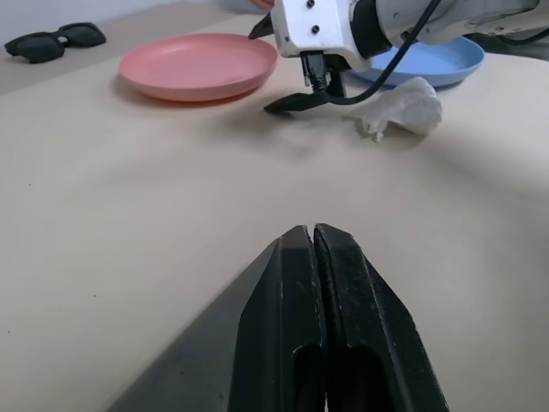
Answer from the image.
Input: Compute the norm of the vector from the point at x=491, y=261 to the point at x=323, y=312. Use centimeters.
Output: 19.8
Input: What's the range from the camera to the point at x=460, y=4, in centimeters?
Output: 24.8
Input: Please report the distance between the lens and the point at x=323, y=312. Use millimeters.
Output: 66
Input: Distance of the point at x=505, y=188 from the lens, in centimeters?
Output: 27.5
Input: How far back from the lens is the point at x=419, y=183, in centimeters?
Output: 28.0
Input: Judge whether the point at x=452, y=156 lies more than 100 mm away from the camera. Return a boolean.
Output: true
